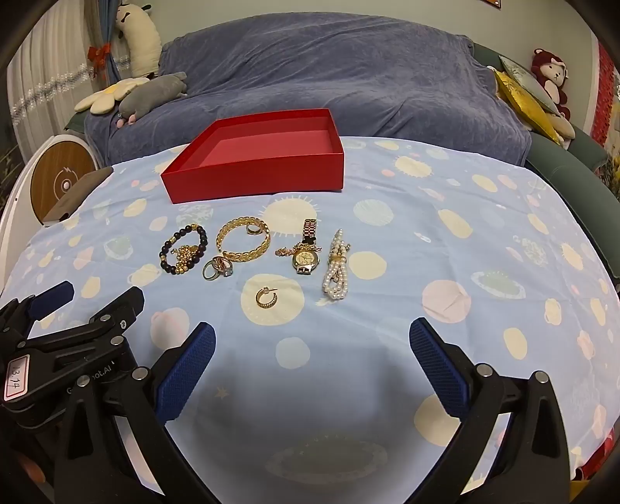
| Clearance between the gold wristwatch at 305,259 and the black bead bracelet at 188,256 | 3.0 inches |
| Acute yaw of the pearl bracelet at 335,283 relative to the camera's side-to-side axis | 78° |
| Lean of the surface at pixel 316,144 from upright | 88° |
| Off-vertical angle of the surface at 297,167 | 0° |
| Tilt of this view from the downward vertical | 42° |
